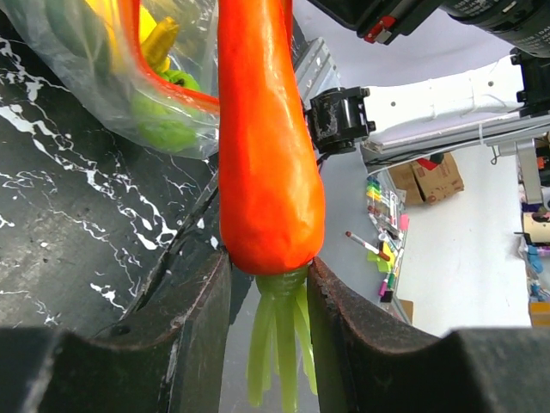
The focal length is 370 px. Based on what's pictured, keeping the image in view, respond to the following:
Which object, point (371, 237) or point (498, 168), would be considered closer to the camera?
point (371, 237)

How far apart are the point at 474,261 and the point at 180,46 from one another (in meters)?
2.590

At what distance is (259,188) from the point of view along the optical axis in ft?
0.424

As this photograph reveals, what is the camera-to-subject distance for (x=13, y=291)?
279 mm

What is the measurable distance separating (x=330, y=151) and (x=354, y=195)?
292mm

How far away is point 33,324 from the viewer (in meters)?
0.286

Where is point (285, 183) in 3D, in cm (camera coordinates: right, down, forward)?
(0.4, -0.8, 12.9)

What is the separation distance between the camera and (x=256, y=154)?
0.425 ft

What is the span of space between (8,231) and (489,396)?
0.336 m

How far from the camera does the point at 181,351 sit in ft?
0.201

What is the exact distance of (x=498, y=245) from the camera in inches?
98.79

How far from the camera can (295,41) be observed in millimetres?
682

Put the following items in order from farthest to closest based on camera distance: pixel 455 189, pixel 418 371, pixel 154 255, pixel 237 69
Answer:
pixel 455 189 → pixel 154 255 → pixel 237 69 → pixel 418 371

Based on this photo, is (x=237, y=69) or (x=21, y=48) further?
(x=21, y=48)

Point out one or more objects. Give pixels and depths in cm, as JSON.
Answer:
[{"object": "orange toy carrot", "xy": [266, 163], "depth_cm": 12.9}]

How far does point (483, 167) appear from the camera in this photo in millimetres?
3021

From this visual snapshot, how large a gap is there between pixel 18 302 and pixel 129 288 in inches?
3.71

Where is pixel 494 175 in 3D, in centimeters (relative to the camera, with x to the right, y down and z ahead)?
(173.3, -24.1, 292.1)
